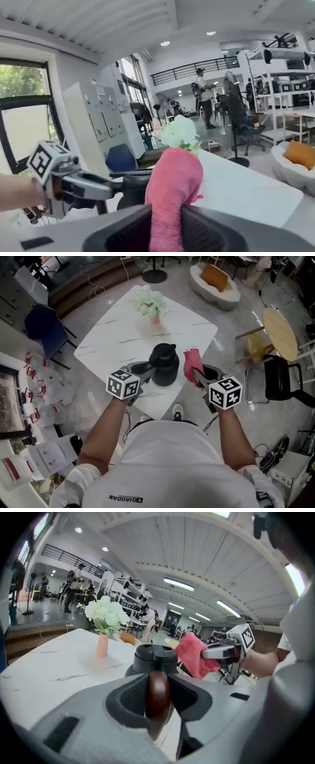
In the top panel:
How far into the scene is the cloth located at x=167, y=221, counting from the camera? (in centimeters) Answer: Estimated at 7.4 centimeters.
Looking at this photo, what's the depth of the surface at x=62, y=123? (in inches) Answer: 66.9 inches, roughly.
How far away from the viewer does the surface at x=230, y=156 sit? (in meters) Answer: Close to 1.892 meters.
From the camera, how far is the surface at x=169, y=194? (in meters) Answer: The depth is 0.091 meters.
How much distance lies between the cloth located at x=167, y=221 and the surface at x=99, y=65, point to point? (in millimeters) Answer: My estimate is 3444 millimeters.
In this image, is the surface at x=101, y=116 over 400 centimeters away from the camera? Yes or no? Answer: no
